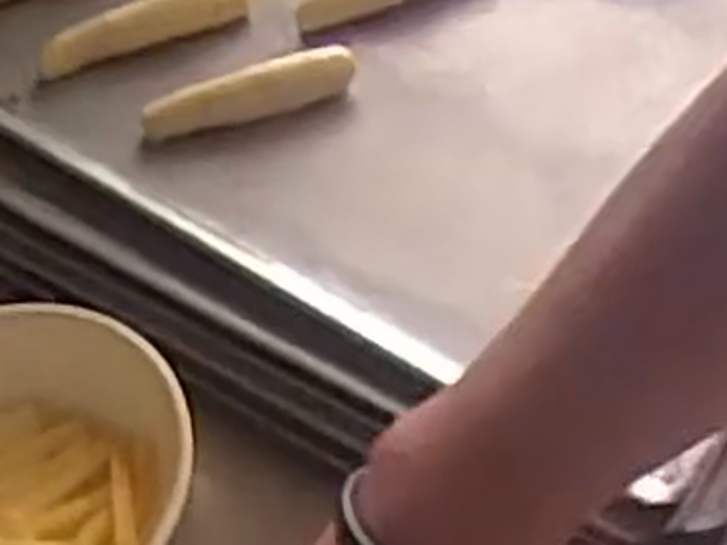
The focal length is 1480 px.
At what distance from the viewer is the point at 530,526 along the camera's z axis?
0.41 meters

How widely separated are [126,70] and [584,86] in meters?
0.20

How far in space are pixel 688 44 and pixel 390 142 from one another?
14.0cm

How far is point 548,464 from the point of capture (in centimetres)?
40.4

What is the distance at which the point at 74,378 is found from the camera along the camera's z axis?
597 millimetres

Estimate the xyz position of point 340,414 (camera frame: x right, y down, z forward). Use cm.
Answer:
(-0.8, 5.3, 57.5)

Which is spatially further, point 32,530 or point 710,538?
point 32,530

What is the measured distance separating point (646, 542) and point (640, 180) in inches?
6.47

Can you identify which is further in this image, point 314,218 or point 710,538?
point 314,218

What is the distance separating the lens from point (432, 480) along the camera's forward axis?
41.2 centimetres

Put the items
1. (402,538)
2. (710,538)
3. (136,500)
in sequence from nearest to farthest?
(402,538) → (710,538) → (136,500)

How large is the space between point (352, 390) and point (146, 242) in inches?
4.34

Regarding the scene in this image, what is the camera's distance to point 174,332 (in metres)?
0.60

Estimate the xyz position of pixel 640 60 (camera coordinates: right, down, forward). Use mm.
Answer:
(121, -93, 637)

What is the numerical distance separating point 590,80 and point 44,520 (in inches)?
11.20

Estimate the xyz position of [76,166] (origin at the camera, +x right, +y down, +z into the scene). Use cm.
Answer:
(-12.1, -4.6, 64.0)

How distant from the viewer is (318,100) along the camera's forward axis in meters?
0.63

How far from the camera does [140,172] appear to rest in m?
0.63

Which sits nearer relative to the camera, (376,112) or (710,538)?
(710,538)

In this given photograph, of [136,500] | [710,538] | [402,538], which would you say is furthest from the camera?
[136,500]

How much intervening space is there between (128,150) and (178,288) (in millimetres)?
69

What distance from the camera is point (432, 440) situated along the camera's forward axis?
0.41 m

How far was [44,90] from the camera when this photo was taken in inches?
26.05
